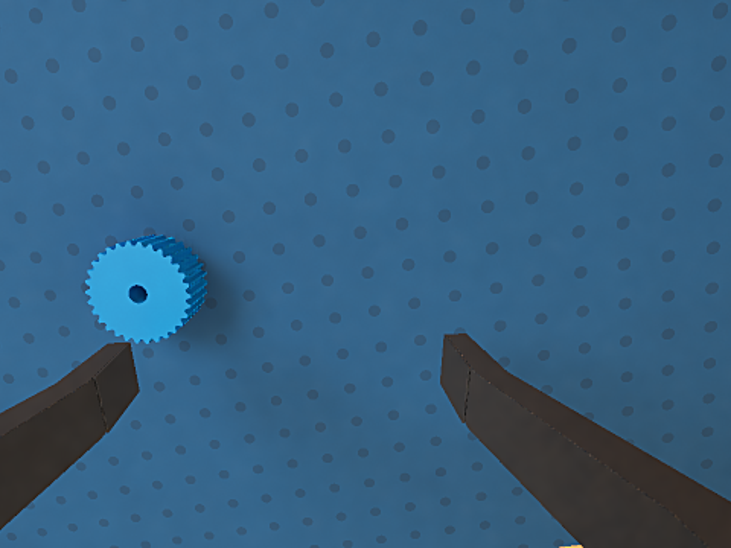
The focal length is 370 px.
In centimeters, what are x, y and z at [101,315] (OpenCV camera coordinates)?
(-9.9, 1.6, 12.4)

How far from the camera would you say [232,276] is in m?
0.146

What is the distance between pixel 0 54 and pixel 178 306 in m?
0.114

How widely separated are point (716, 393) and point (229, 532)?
22.9cm

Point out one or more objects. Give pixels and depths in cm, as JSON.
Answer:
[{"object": "gear", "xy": [159, 280], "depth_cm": 12.4}]

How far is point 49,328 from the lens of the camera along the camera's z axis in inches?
5.62

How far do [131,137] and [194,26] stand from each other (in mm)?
46

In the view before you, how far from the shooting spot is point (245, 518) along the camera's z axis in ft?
0.571

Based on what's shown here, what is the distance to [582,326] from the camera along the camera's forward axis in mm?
167

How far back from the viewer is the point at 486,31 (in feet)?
0.449

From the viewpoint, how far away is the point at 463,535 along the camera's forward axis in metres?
0.187

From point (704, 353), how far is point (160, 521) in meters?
0.257

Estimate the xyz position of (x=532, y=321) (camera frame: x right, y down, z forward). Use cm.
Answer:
(6.7, 2.0, 16.5)

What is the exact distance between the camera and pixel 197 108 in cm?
13.1

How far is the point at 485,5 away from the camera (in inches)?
5.31
